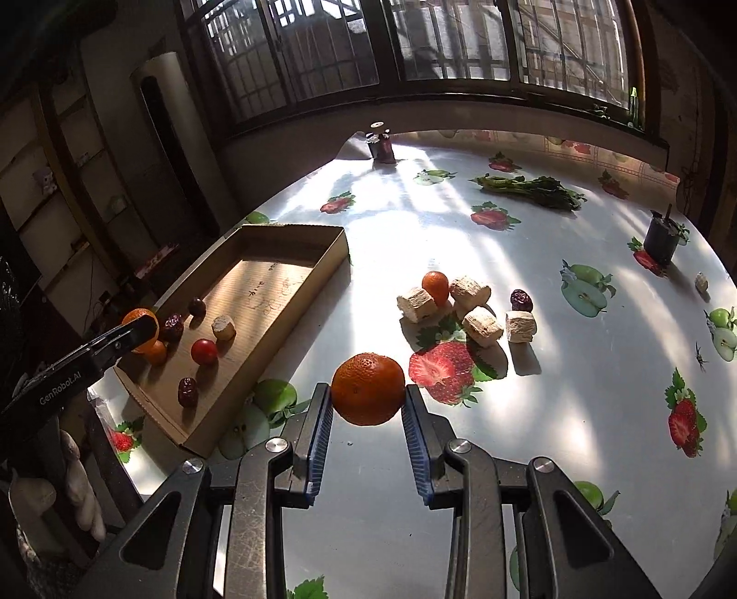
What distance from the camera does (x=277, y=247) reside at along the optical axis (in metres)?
0.403

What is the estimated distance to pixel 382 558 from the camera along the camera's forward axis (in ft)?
0.447

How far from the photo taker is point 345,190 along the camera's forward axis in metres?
0.523

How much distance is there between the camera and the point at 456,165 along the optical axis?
0.523 m

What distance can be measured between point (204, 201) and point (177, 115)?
0.664 metres

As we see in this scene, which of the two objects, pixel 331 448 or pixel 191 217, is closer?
pixel 331 448

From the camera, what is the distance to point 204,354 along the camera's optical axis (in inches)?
10.23

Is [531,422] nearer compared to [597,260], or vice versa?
[531,422]

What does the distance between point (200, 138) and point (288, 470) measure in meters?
2.112

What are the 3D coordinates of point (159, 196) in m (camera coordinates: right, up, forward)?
(-1.405, 0.842, 1.433)

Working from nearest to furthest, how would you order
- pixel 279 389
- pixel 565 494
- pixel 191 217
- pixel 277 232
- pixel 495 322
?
1. pixel 565 494
2. pixel 495 322
3. pixel 279 389
4. pixel 277 232
5. pixel 191 217

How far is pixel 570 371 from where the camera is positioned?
0.193m

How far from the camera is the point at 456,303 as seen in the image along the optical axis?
27.0cm

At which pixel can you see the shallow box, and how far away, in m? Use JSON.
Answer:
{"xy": [295, 295], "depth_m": 0.273}

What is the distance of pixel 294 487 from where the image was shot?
2.46 inches

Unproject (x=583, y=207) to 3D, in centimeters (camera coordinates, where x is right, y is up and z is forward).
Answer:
(37.8, 19.1, 35.1)

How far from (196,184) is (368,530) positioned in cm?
201.6

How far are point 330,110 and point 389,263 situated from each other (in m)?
1.344
